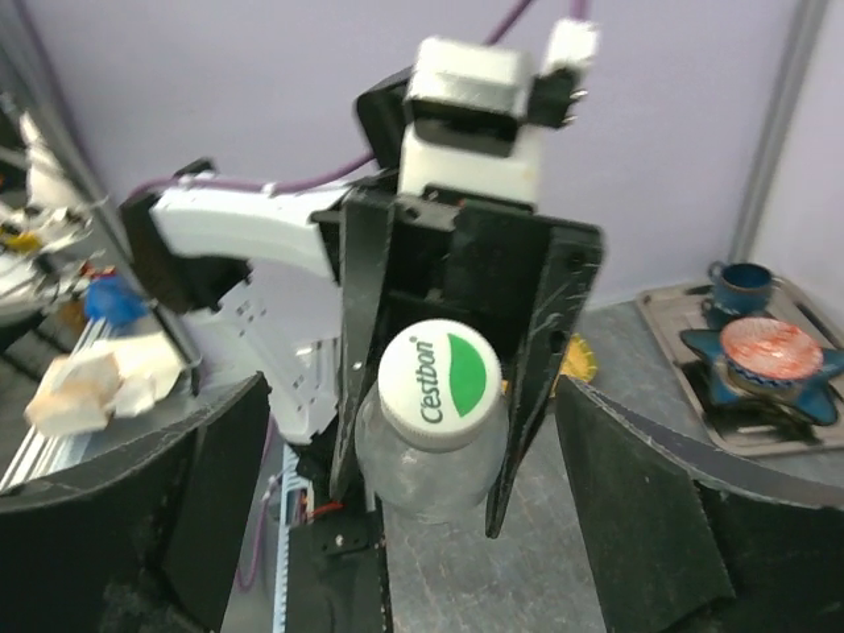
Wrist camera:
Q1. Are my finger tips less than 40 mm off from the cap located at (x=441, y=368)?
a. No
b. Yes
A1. b

